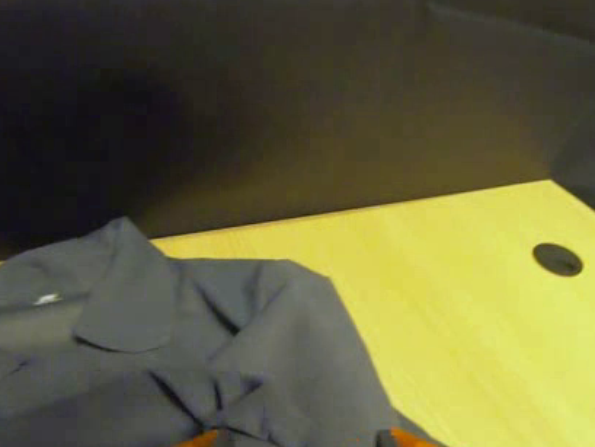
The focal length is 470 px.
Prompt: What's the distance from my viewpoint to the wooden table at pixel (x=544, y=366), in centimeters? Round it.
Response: 29 cm

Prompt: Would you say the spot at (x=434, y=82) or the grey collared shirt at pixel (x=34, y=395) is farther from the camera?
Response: the spot at (x=434, y=82)

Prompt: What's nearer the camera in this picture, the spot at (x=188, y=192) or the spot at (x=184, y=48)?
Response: the spot at (x=184, y=48)

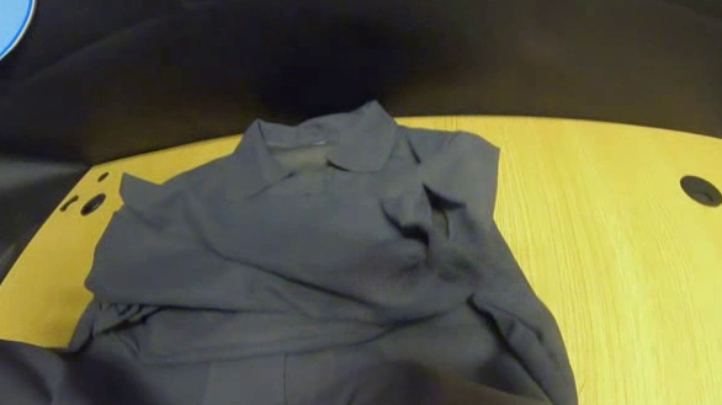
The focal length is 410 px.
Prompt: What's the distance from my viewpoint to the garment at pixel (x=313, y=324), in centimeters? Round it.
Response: 27 cm

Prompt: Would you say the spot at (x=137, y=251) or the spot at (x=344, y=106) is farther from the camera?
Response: the spot at (x=344, y=106)

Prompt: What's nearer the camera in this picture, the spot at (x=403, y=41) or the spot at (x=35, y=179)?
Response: the spot at (x=403, y=41)

